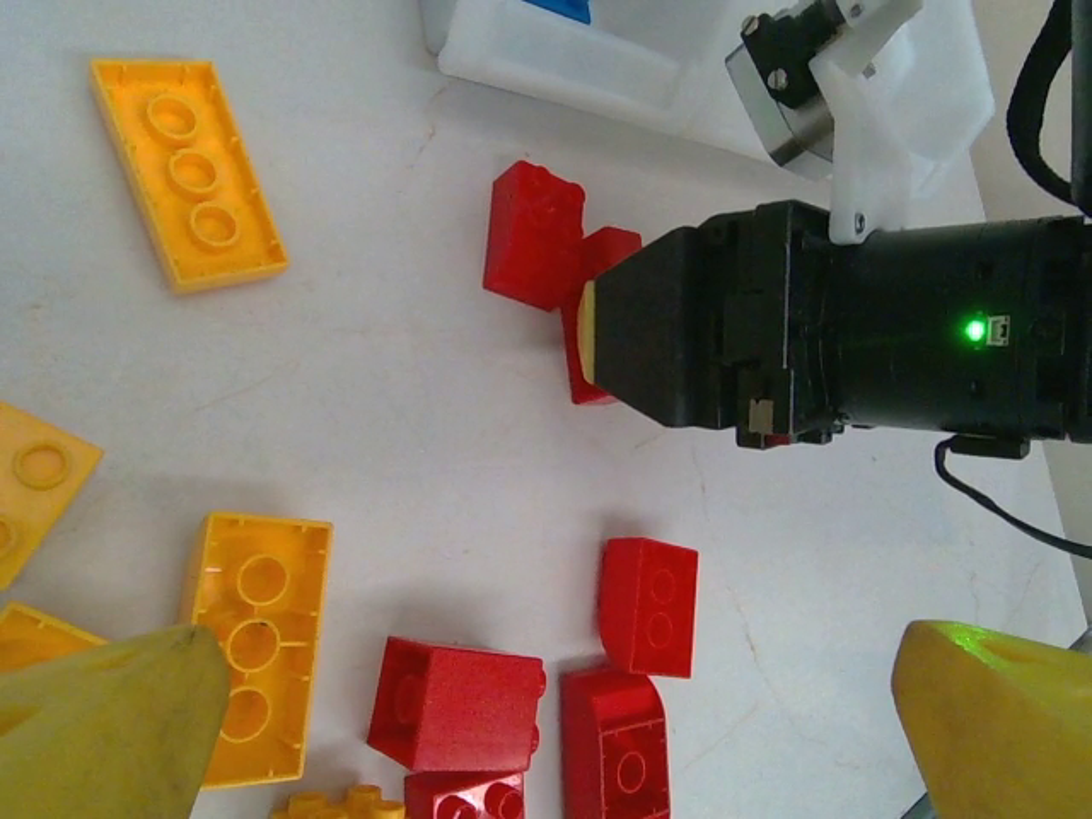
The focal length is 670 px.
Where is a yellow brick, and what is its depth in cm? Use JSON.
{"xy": [191, 174], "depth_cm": 19.1}
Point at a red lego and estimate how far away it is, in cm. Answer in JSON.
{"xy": [456, 708], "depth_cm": 18.5}
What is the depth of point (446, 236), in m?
0.248
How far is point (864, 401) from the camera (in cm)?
18.0
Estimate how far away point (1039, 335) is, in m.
0.149
